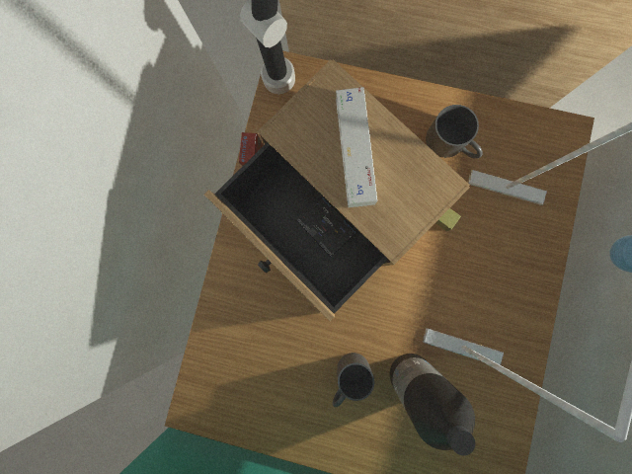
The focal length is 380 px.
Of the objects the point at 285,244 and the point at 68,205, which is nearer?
the point at 68,205

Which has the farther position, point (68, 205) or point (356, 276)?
point (356, 276)

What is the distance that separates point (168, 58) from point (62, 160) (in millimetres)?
349

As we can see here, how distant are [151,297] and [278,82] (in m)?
0.636

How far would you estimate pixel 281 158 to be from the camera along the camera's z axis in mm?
804

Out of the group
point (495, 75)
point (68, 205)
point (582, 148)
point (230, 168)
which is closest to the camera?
point (582, 148)

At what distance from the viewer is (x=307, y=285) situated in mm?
669

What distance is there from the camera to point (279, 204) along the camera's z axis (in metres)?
0.813

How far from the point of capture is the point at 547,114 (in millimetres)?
816

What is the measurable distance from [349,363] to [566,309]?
59.0cm

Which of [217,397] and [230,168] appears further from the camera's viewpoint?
[230,168]

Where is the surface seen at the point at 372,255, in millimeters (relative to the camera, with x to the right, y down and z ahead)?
(120, 39, 795)

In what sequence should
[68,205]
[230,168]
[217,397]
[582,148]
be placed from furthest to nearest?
[230,168]
[217,397]
[68,205]
[582,148]

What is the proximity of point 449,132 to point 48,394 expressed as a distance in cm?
94.0

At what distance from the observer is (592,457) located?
0.726m

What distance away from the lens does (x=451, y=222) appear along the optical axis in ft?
2.523

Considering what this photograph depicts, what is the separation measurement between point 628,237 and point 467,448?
30.6cm

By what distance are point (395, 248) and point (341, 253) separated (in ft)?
0.610

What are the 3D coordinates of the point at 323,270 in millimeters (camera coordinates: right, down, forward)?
(16, 70, 796)

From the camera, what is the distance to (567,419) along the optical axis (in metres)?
0.820

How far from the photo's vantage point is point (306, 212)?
78.3 centimetres

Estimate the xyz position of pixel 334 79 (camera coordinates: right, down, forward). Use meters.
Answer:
(0.032, -0.277, 0.663)

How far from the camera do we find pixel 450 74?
101.3 cm
